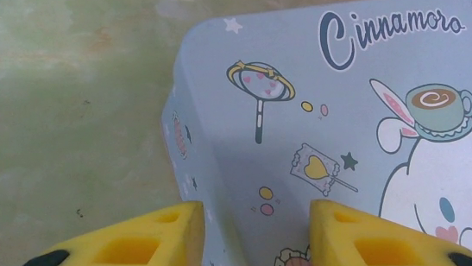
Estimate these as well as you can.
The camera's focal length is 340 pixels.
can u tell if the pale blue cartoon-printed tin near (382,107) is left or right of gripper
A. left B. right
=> B
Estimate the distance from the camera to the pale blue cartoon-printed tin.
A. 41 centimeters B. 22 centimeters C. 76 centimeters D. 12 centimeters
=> D
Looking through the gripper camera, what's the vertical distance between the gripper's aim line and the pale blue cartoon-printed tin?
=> 1 centimeter up
